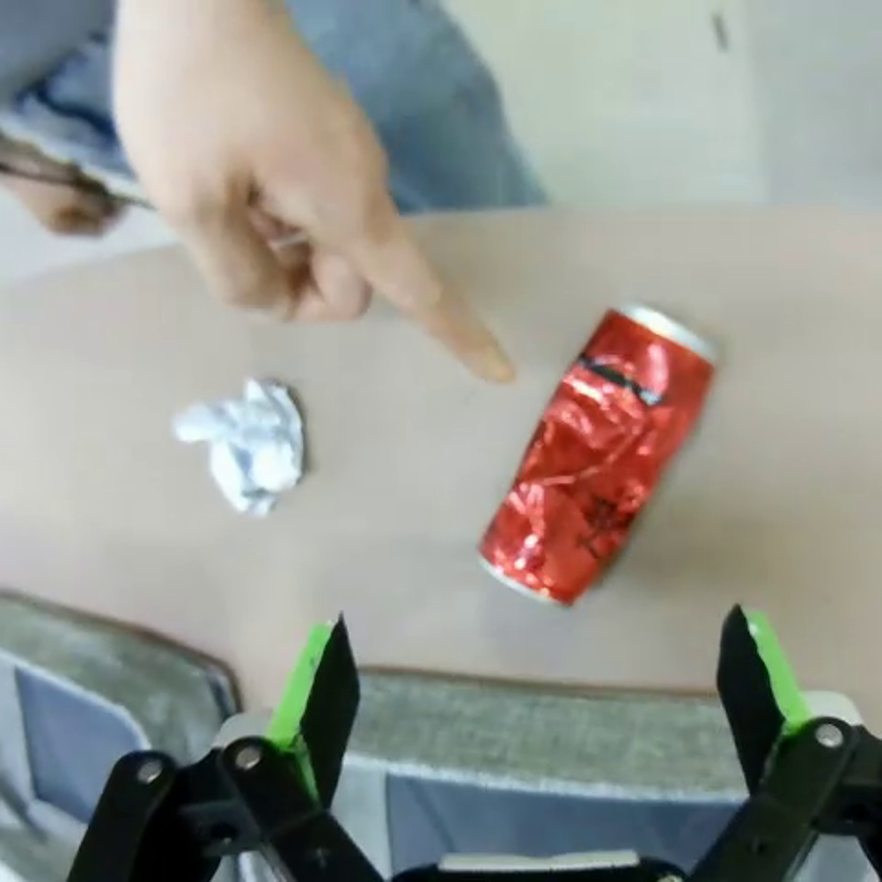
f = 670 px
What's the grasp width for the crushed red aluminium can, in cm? About 5.6 centimetres
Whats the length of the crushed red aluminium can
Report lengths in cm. About 12.4 centimetres
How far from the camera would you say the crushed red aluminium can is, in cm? About 26.4 centimetres
